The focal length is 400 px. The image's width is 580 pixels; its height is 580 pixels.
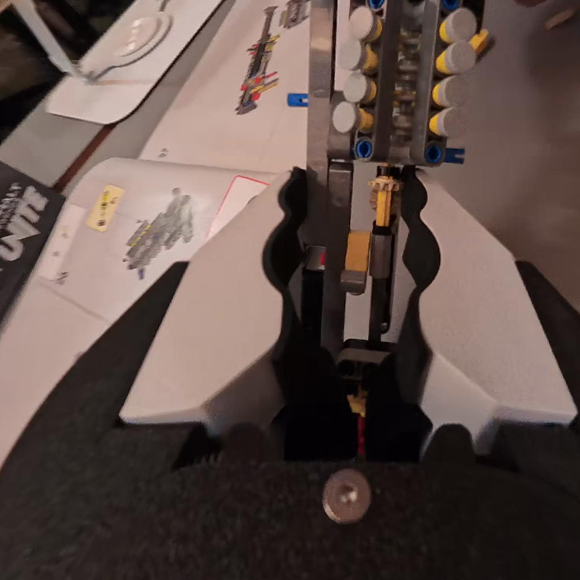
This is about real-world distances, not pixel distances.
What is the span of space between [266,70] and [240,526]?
0.328 meters

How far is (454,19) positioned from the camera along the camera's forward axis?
9.1 cm

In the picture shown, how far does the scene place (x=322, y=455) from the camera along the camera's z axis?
11.0 centimetres

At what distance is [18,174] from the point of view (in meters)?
0.333

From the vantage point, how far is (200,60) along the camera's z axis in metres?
0.361

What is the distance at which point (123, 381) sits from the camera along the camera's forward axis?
7.7 cm

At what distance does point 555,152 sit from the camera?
0.175 m

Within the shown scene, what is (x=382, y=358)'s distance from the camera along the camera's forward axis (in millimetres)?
133

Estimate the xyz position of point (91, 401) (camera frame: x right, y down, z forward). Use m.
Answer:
(-0.031, 0.017, 0.075)

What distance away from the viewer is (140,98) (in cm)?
38.6

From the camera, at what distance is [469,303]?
80mm

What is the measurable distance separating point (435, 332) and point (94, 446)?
0.058 metres

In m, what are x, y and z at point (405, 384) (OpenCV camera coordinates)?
(0.023, 0.018, 0.078)

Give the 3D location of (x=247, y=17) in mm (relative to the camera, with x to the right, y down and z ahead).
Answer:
(-41, -265, 357)

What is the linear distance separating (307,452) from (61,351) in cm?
23.1
